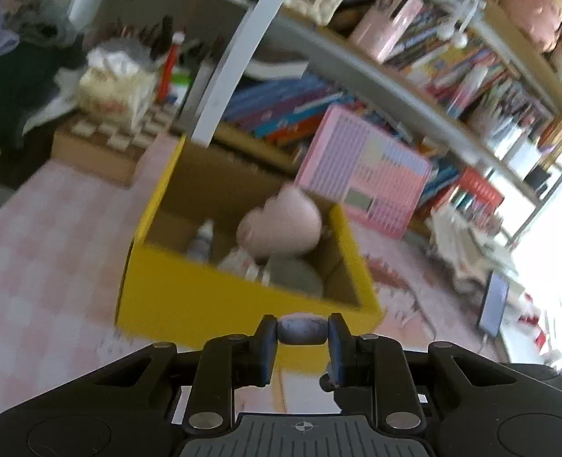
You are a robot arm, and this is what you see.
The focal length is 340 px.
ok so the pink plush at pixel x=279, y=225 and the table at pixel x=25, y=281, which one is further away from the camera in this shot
the pink plush
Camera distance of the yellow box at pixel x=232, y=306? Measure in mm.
276 mm
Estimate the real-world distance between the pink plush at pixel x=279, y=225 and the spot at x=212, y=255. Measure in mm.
102 mm
